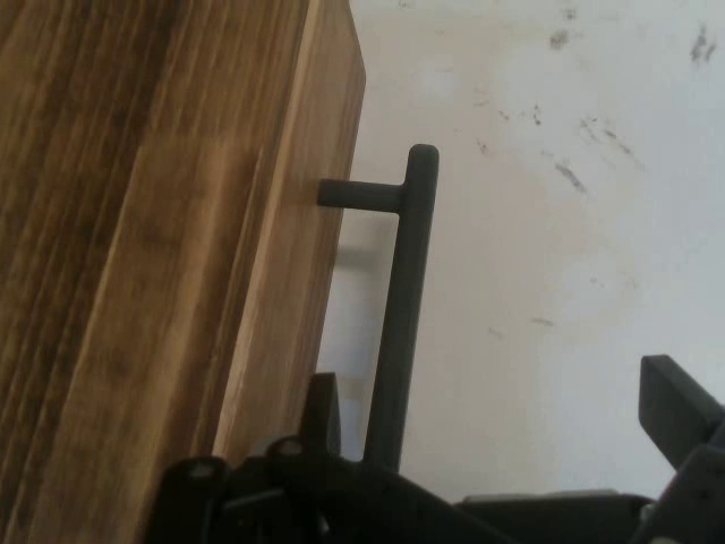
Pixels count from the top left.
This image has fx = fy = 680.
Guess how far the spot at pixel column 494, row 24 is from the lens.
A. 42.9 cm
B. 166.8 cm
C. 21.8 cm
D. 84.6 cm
A
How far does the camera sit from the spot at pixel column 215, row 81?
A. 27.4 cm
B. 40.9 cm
A
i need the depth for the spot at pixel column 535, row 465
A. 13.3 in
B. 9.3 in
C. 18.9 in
A
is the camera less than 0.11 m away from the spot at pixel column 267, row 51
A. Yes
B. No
B
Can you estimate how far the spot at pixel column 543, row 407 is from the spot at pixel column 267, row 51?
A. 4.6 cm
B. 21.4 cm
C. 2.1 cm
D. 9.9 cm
B
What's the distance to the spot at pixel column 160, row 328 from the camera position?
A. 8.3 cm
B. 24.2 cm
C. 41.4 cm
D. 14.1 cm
B
